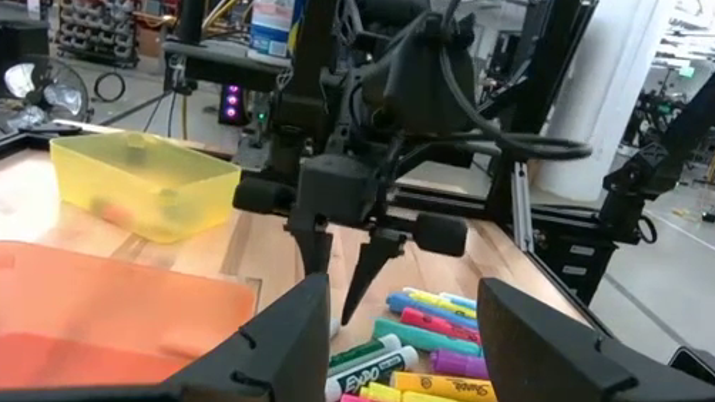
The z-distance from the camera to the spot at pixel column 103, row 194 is 49.6 centimetres.
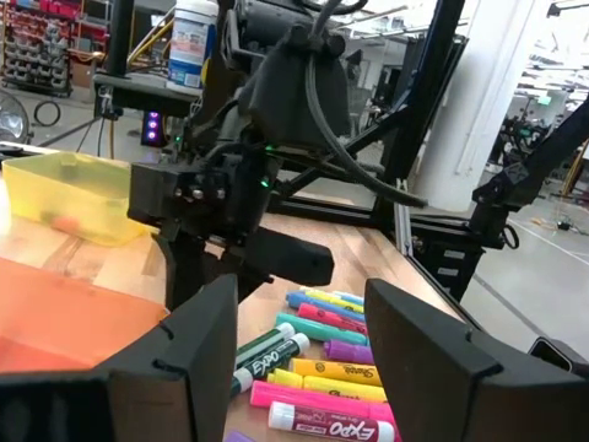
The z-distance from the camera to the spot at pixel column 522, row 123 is 490.1 centimetres.
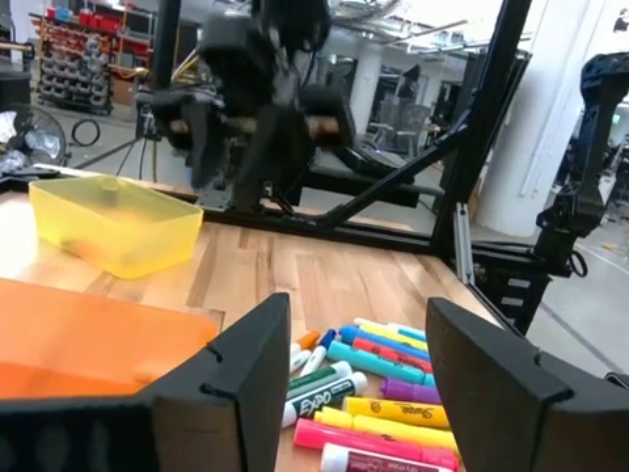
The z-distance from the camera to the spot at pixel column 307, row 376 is 36.3 centimetres.
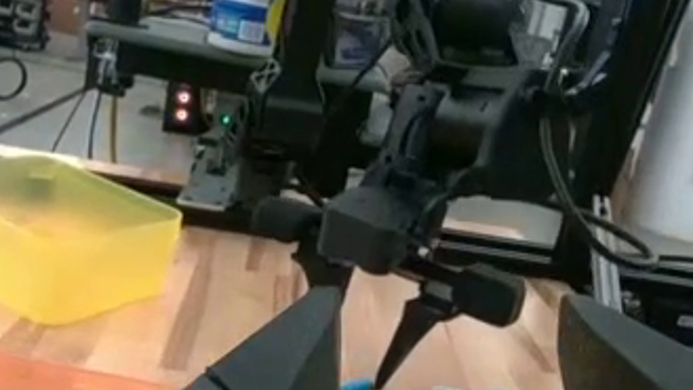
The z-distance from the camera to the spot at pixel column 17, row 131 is 341.3 centimetres.
